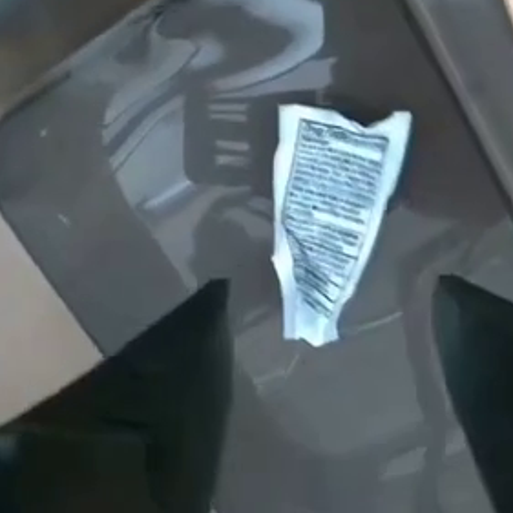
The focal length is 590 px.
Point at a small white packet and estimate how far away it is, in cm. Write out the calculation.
Position in the image: (336, 157)
Opposite edges: (331, 341), (343, 117)
Size in pixels = sqrt((343 - 331)^2 + (341 - 117)^2) = 224 px
Real size: about 5.8 cm
Distance = focal length * real size / size in pixels = 590 * 5.8 / 224 = 15.3 cm
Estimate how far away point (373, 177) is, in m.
0.140
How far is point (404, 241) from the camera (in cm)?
14.9
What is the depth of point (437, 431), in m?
0.165
